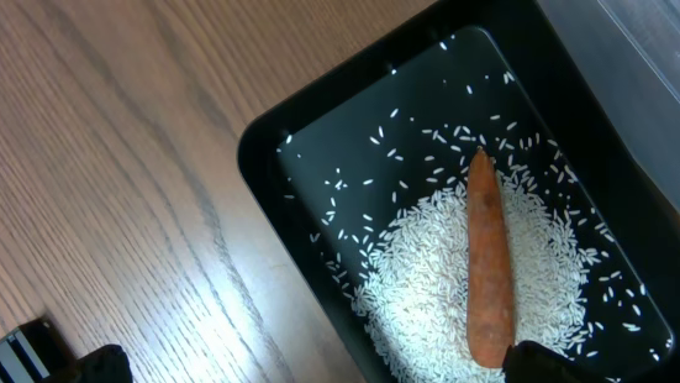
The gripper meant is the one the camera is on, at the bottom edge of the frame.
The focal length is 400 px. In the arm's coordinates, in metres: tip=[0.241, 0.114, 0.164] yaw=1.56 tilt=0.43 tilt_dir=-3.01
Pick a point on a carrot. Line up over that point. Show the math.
Carrot: at (491, 298)
Where the gripper would land: (330, 267)
Error right in the picture ≈ 0.095 m
Error up in the picture ≈ -0.013 m
Picture right, in the arm's axes = (cos(yaw), sin(yaw)) = (cos(1.56), sin(1.56)) = (0.011, 1.000)
Picture up, in the arm's axes = (-sin(yaw), cos(yaw)) = (-1.000, 0.011)
Move = error right · picture right + error up · picture up = 0.095 · (0.011, 1.000) + (-0.013) · (-1.000, 0.011) = (0.014, 0.095) m
Goal = tip + move = (0.241, 0.114) + (0.014, 0.095) = (0.255, 0.209) m
Length of the move = √(0.014² + 0.095²) = 0.096 m
Lined up before moving (within 0.02 m)? 0.096 ≥ 0.02, so no
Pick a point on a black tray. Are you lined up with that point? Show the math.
Black tray: at (332, 143)
Where the gripper would land: (330, 267)
Error right in the picture ≈ 0.000 m
Error up in the picture ≈ 0.080 m
Picture right, in the arm's axes = (cos(yaw), sin(yaw)) = (cos(1.56), sin(1.56)) = (0.011, 1.000)
Picture up, in the arm's axes = (-sin(yaw), cos(yaw)) = (-1.000, 0.011)
Move = error right · picture right + error up · picture up = 0.000 · (0.011, 1.000) + 0.080 · (-1.000, 0.011) = (-0.080, 0.001) m
Goal = tip + move = (0.241, 0.114) + (-0.080, 0.001) = (0.161, 0.115) m
Length of the move = √((-0.080)² + 0.001²) = 0.080 m
Lined up (within 0.02 m)? 0.080 ≥ 0.02, so no
